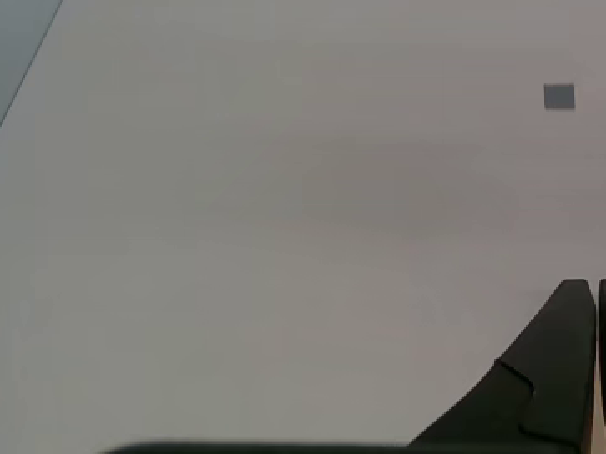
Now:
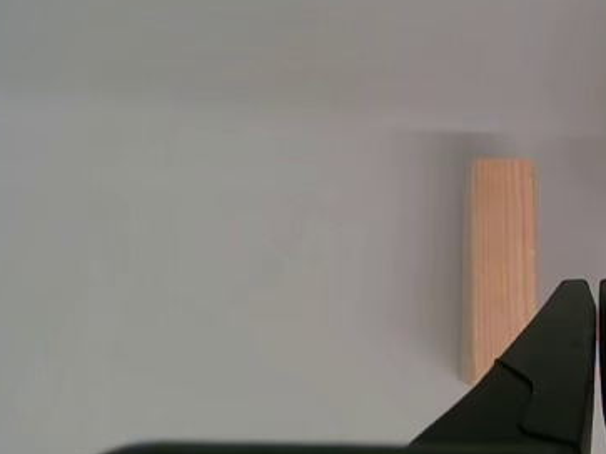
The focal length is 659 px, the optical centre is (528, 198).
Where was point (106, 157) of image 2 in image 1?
[252, 311]
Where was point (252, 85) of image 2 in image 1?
[390, 244]
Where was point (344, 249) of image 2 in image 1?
hidden
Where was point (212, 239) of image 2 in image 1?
[341, 396]
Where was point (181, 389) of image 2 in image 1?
out of view
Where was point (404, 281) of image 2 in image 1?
hidden
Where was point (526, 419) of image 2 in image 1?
on the gripper
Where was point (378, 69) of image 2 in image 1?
[509, 228]
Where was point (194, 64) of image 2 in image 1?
[339, 223]
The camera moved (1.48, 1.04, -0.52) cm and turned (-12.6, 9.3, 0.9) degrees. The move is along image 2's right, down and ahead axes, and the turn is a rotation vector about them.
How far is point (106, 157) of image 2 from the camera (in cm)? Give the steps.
Match in image 1: (252, 311)
Lens distortion: too large to triangulate
Depth ≈ 38.1 cm
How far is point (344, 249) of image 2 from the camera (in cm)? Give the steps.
Match in image 1: hidden, so can't triangulate
Depth ≈ 39.5 cm
